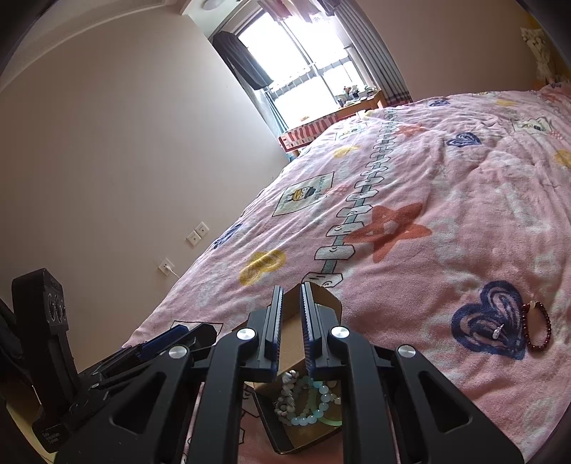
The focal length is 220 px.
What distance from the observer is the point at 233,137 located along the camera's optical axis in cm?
171.1

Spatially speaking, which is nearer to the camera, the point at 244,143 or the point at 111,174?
the point at 111,174

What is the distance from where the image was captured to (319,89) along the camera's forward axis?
2287 mm

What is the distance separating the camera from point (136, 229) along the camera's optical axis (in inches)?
47.57

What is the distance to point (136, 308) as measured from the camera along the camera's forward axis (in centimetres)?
117.3

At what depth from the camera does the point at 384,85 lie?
5.650ft

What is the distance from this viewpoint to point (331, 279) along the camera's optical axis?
14.90 inches

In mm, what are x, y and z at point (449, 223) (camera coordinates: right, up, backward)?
(278, 21, -304)

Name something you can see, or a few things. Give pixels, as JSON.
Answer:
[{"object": "dark red bead bracelet", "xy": [539, 327]}, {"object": "small silver ring", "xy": [497, 334]}]

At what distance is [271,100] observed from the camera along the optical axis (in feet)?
8.723

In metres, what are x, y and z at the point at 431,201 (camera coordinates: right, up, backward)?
(0.294, 0.070, -0.377)

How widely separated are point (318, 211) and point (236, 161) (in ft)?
4.642

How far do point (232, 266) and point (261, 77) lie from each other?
7.802ft

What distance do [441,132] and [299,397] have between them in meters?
0.824

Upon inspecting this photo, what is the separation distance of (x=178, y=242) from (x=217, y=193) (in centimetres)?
48.4

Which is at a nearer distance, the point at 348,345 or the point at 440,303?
the point at 348,345

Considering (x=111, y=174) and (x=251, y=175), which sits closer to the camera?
(x=111, y=174)

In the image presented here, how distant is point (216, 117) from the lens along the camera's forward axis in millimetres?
1587
